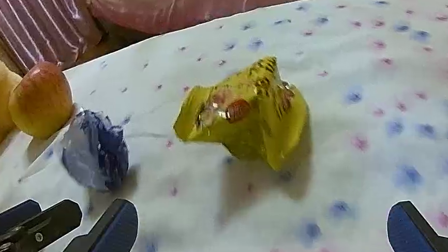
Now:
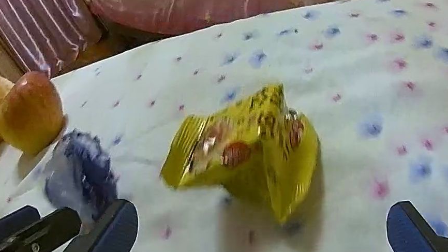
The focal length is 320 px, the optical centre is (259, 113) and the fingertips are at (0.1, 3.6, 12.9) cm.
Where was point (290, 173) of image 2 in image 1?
[283, 131]
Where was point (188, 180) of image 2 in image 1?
[195, 135]
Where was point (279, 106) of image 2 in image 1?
[273, 73]
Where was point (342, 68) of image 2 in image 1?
[329, 50]
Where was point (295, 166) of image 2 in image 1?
[287, 126]
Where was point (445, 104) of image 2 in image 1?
[418, 75]
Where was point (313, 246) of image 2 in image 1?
[303, 192]
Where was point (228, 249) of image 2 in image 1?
[229, 200]
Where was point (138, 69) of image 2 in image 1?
[144, 59]
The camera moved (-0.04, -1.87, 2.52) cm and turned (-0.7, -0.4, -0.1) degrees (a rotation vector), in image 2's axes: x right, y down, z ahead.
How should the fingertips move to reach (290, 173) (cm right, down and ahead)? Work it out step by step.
Match in image 1: (283, 131)
Lens distortion: small
Without the rotation = (283, 131) rotated by (0.7, 0.4, 0.1) degrees = (285, 127)
Shift in y = 127 − 173 = -46 px
Pixels from centre = 127 − 113 = 14 px
Depth = (focal length × move down − pixels from centre × move ahead) ÷ shift = (320 × (-1.87) − 14 × 2.52) ÷ (-46) = (-598.4 − 35.28) ÷ (-46) = -633.68 ÷ (-46) = 13.8 cm
Right of the camera = (x − centre x) × depth ÷ focal length = (290 − 259) × 13.8 ÷ 320 = 1.3 cm
Down from the camera = (y − centre y) × depth ÷ focal length = (173 − 113) × 13.8 ÷ 320 = 2.6 cm
Offset = (right, down, depth) − fingertips = (1.3, 2.6, 13.8) − (0.1, 3.6, 12.9) = (1.2, -1.0, 0.9) cm
Would closing now pinch that exact spot? maybe
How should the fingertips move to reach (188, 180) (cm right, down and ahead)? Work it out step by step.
Match in image 1: (195, 135)
Lens distortion: small
Without the rotation = (195, 135) rotated by (0.7, 0.4, 0.1) degrees = (197, 131)
Shift in y = 131 − 180 = -49 px
Pixels from centre = 131 − 113 = 18 px
Depth = (focal length × move down − pixels from centre × move ahead) ÷ shift = (320 × (-1.87) − 18 × 2.52) ÷ (-49) = (-598.4 − 45.36) ÷ (-49) = -643.76 ÷ (-49) = 13.1 cm
Right of the camera ≈ -3.0 cm
Down from the camera ≈ 2.9 cm
Offset = (right, down, depth) − fingertips = (-3.0, 2.9, 13.1) − (0.1, 3.6, 12.9) = (-3.1, -0.7, 0.2) cm
Would closing now pinch that exact spot? maybe
